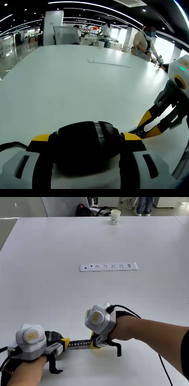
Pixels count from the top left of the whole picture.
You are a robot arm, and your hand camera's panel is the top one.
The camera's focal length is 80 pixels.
The surface at (101, 99) from the tape measure seen at (84, 147), distance?
Answer: 17.7 centimeters
distance from camera to the tape measure seen at (84, 147)?
Answer: 6.4 centimeters
how far is it the surface at (87, 67) to the surface at (30, 84)
Answer: 25.4 centimeters
the surface at (60, 30) vs the surface at (129, 40), which is further away
Answer: the surface at (129, 40)
dist the surface at (147, 108) to the surface at (60, 30)?
Answer: 121.2 centimeters
